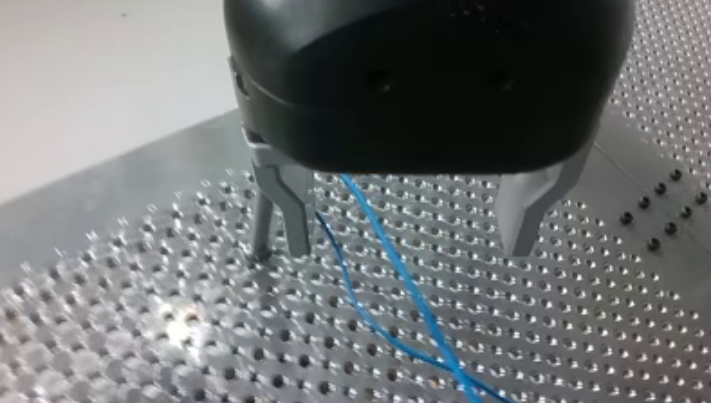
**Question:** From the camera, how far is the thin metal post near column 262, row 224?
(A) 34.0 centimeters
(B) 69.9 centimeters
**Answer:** A

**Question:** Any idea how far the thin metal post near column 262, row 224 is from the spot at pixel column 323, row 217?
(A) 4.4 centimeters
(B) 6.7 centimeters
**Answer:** B

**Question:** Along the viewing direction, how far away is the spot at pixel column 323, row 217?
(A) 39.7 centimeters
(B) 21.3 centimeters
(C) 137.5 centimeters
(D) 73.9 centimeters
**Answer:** A

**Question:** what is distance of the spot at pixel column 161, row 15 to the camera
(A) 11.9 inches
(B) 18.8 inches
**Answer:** B

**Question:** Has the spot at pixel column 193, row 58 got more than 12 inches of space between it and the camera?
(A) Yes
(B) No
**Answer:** A

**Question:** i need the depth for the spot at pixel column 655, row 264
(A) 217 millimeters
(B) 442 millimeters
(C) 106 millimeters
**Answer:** B

